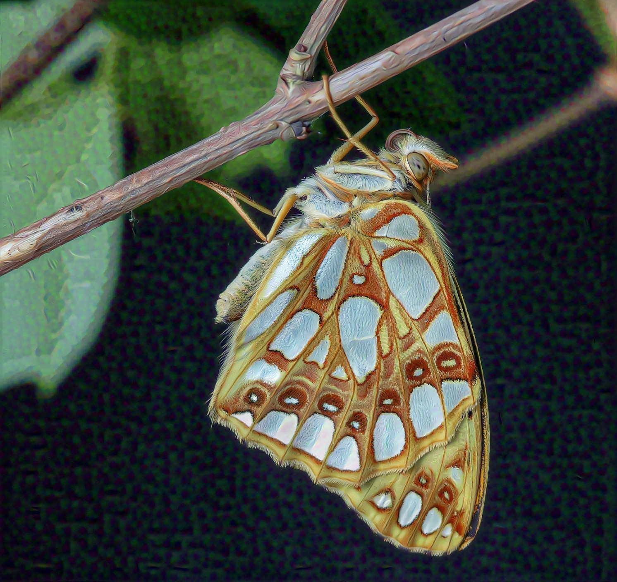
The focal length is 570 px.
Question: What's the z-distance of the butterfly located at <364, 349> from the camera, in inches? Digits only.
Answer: 1.3

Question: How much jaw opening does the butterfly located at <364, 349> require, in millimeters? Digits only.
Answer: 15

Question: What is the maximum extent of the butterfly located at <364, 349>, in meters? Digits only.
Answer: 0.028

